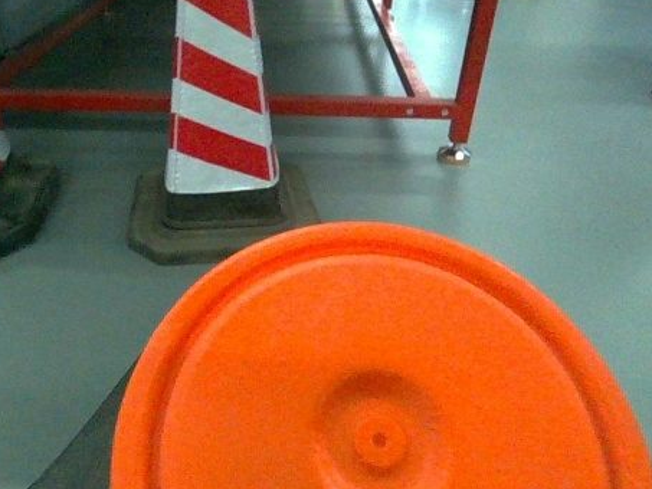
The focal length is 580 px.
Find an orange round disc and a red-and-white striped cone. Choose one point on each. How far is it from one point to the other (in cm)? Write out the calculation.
Orange round disc: pixel (379, 394), depth ~ 6.9 cm
Red-and-white striped cone: pixel (219, 76), depth ~ 98.4 cm
Gap across the image ~ 26.7 cm
Depth gap = 98.4 - 6.9 = 91.5 cm
Straight-line distance = sqrt(gap across the image**2 + depth gap**2) = sqrt(26.7**2 + 91.5**2) = 95.3 cm
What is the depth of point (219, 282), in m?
0.070
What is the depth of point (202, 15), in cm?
94.1
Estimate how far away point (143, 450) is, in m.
0.066
